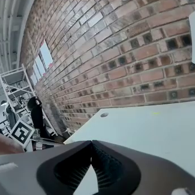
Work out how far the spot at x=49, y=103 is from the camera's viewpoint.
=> 139.2 cm
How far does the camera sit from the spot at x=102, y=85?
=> 60.1 cm
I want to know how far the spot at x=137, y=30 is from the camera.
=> 34.0 cm
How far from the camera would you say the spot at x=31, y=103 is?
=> 98.3 cm
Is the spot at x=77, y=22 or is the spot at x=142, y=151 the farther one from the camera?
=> the spot at x=77, y=22
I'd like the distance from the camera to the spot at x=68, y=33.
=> 56.6 cm
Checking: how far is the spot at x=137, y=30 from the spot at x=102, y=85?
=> 39.5 cm
